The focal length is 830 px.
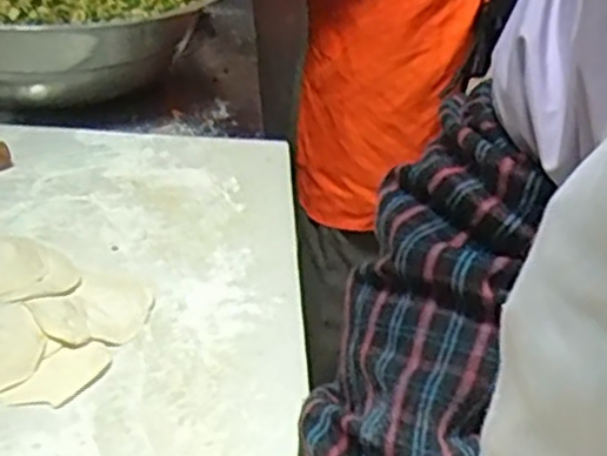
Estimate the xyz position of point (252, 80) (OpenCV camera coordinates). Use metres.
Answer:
(-0.069, -0.200, 1.124)

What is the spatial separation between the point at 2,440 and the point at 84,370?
0.076m

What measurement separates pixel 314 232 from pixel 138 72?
1.686 ft

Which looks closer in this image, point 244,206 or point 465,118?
point 465,118

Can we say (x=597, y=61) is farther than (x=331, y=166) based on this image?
No

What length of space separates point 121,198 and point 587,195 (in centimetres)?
65.4

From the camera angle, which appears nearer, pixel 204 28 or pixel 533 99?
pixel 533 99

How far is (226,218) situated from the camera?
30.74 inches

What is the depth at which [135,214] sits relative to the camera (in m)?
0.769

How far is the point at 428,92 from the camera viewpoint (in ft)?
4.071

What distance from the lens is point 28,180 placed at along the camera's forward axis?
0.793 m

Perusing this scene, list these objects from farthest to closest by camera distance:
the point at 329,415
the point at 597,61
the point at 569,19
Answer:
the point at 329,415
the point at 569,19
the point at 597,61

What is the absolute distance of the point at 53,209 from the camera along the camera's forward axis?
2.490ft

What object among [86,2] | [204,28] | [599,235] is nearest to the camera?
[599,235]

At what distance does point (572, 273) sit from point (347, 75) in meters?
1.142

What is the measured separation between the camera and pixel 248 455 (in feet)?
1.790

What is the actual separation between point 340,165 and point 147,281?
65.3 centimetres

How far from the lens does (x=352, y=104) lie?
1232mm

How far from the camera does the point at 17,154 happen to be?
2.733ft

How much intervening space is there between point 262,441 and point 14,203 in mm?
355

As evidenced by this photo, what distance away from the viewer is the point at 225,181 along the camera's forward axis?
0.833 metres

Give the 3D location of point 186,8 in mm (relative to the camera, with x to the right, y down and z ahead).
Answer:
(-135, -254, 951)

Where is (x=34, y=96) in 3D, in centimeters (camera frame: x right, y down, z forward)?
(-30.1, -14.7, 91.1)
